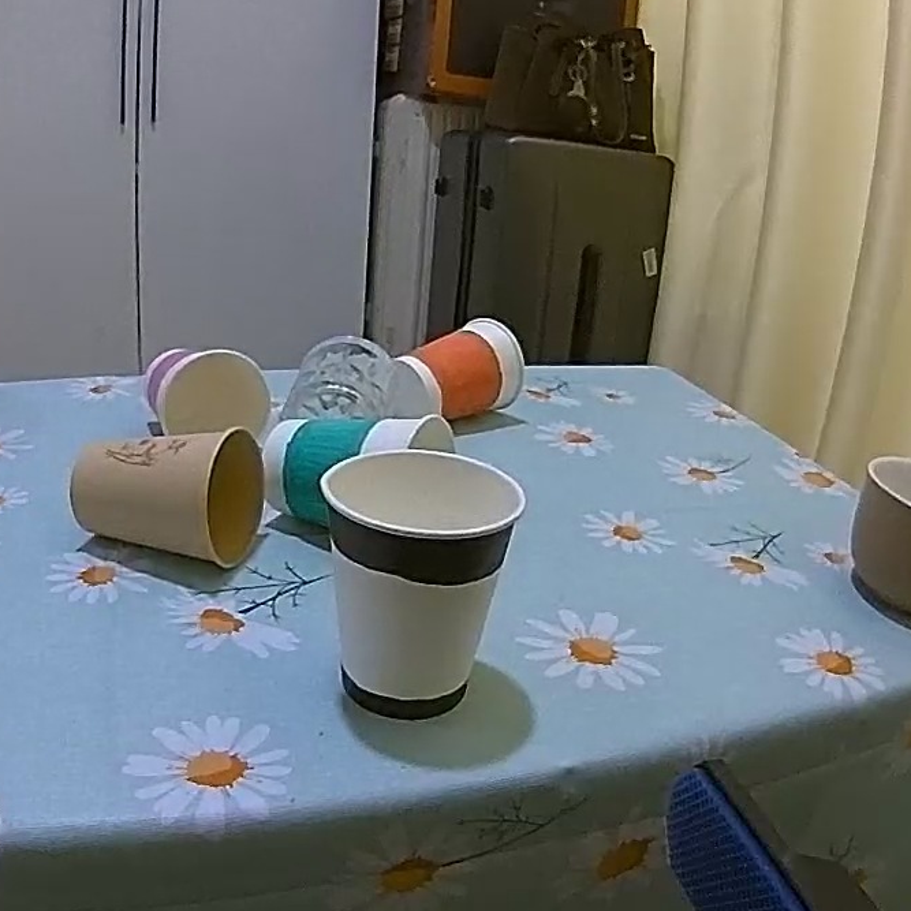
If the robot picked up the brown paper cup at 191,496, it would carry it to the black-banded white cup at 411,619 by moving it to the right in the frame.
The answer for where the black-banded white cup at 411,619 is vertically in the image relative to the teal-banded cup at 305,447 is down.
Seen from the camera, the offset of the teal-banded cup at 305,447 from the brown paper cup at 191,496 is 5.2 cm to the right, 2.9 cm up and 5.4 cm forward.
